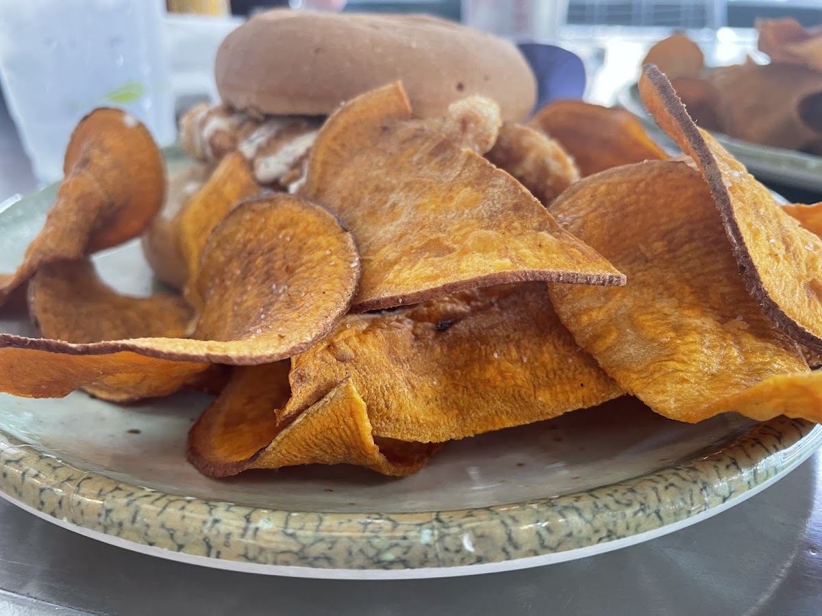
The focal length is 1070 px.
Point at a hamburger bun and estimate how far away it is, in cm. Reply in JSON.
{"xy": [365, 64], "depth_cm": 32.1}
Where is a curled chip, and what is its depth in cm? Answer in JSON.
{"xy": [405, 385], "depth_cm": 24.0}
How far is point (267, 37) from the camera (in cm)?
32.9
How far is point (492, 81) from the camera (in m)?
0.34
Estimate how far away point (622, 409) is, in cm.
26.0
